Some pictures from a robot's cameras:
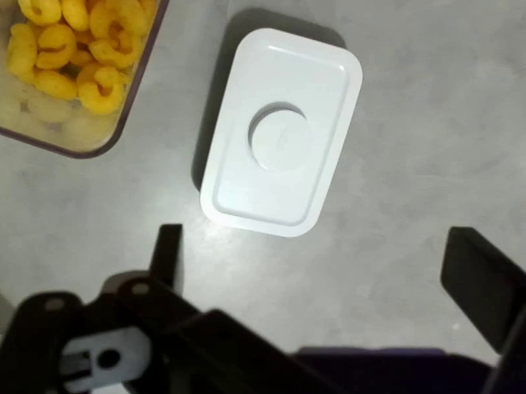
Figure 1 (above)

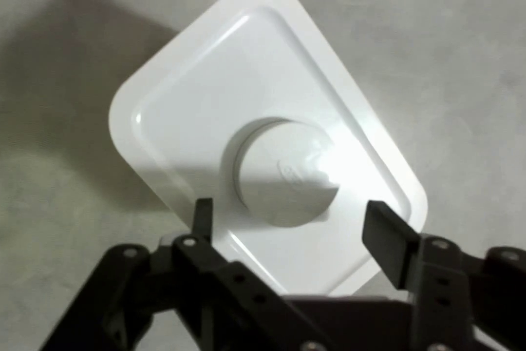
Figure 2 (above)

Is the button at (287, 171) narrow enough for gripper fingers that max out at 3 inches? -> yep
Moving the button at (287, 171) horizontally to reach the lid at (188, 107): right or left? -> left
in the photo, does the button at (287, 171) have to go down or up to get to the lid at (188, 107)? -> up
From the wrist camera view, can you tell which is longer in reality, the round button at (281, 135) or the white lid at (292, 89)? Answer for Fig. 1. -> the white lid
